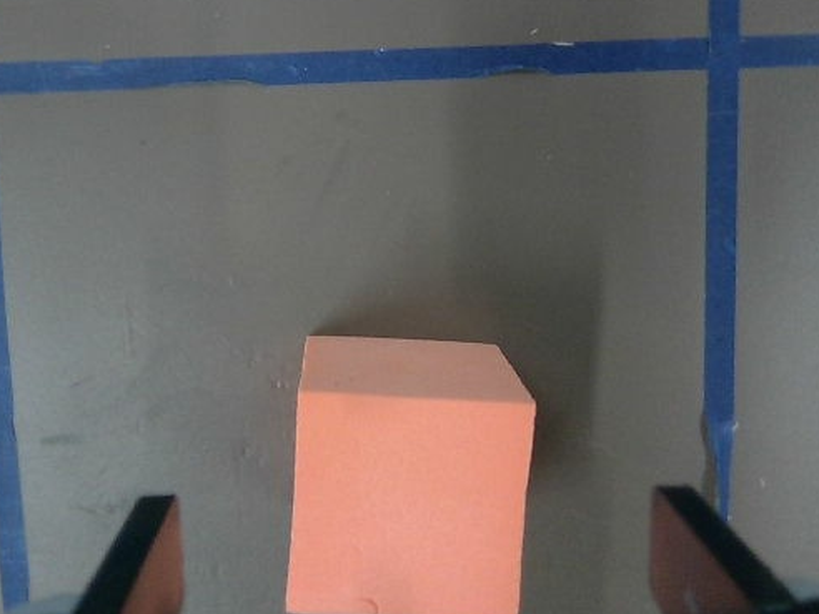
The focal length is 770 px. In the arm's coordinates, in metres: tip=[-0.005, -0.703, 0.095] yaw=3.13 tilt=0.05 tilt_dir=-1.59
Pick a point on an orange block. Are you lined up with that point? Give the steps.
Orange block: at (413, 428)
Going straight down, the gripper lands at: (402, 456)
Offset right in the picture: about 0.003 m
Offset up in the picture: about 0.007 m
Picture right, in the arm's axes = (cos(yaw), sin(yaw)) = (cos(3.13), sin(3.13)) = (-1.000, 0.012)
Picture up, in the arm's axes = (-sin(yaw), cos(yaw)) = (-0.012, -1.000)
Move = offset right * picture right + offset up * picture up = 0.003 * (-1.000, 0.012) + 0.007 * (-0.012, -1.000) = (-0.003, -0.007) m
Target = tip + move = (-0.005, -0.703) + (-0.003, -0.007) = (-0.008, -0.710) m
Distance to move = sqrt((-0.003)^2 + (-0.007)^2) = 0.008 m
Lined up (within 0.02 m)? 0.008 < 0.02, so yes
